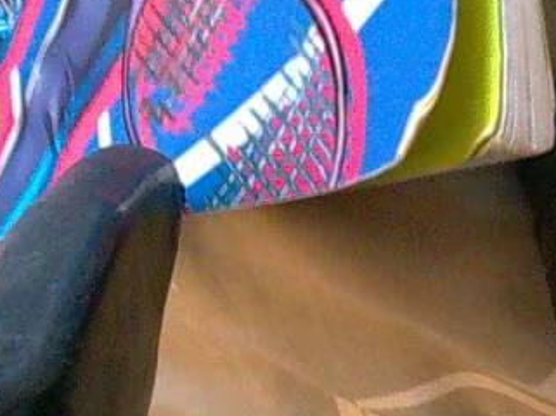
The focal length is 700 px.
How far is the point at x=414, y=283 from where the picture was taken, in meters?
0.107 m

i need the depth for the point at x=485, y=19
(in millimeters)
66 mm

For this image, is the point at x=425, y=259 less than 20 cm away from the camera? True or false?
true

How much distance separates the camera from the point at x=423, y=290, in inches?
4.2 in

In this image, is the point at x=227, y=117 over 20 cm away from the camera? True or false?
false

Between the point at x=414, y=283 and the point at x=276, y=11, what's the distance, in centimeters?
4.6 cm

